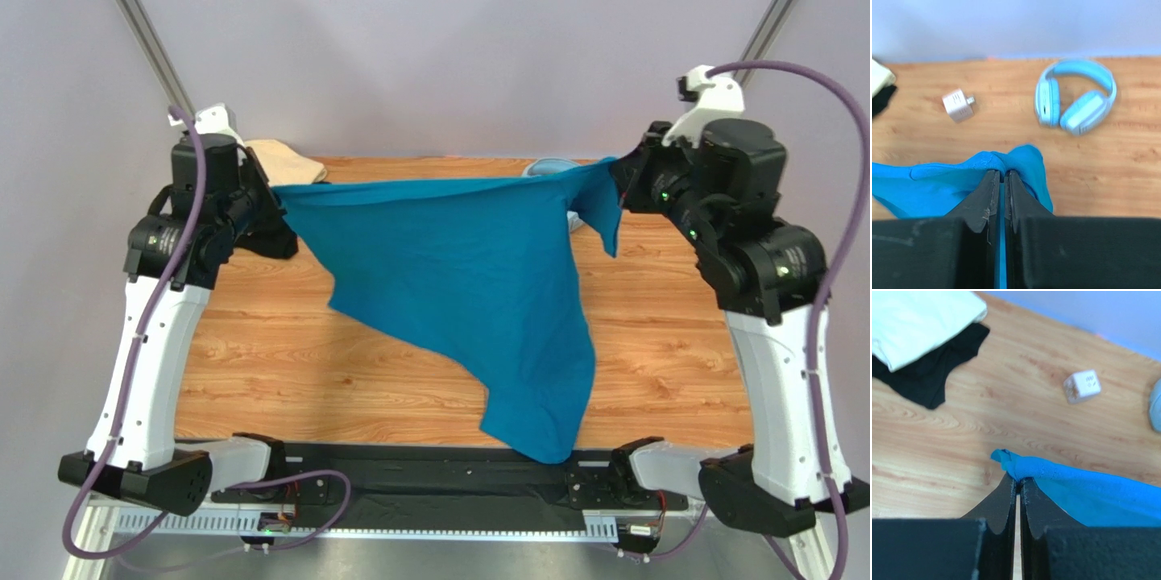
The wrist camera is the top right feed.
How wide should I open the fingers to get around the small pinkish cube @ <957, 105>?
Approximately 8.1 cm.

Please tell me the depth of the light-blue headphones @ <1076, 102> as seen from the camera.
Approximately 55.9 cm.

